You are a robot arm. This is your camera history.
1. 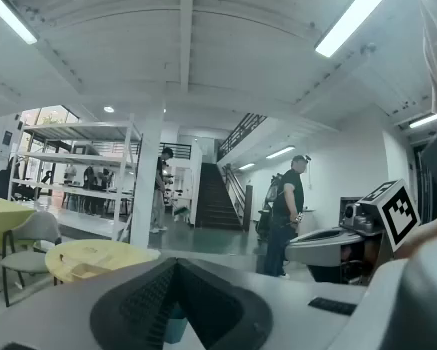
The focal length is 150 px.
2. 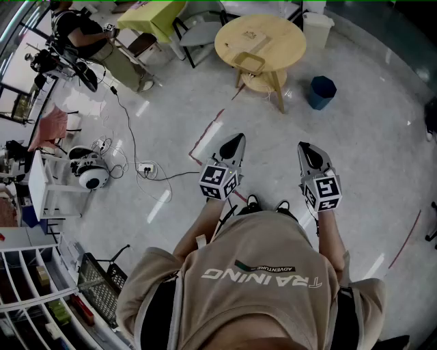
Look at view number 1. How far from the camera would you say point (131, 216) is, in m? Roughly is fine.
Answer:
1.8 meters
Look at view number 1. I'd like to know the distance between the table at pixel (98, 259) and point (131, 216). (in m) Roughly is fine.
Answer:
1.4 meters
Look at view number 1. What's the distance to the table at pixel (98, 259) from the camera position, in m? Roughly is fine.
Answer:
0.5 meters
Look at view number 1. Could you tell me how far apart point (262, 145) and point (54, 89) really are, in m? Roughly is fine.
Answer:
5.4 meters
